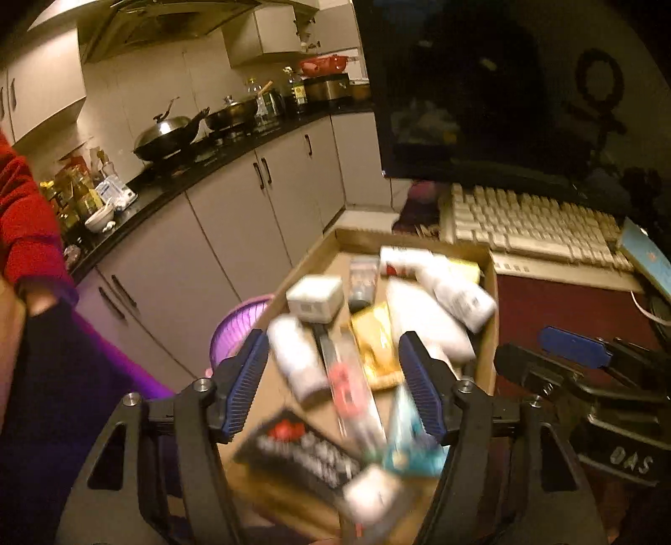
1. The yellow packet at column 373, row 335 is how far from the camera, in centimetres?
20.7 cm
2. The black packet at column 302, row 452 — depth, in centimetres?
13.0 cm
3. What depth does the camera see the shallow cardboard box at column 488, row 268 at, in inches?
9.9 in
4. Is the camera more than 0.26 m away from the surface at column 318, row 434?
no
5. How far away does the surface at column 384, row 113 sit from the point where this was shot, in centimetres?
31.4 cm
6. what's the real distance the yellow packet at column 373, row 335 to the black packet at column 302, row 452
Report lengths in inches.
4.3 in
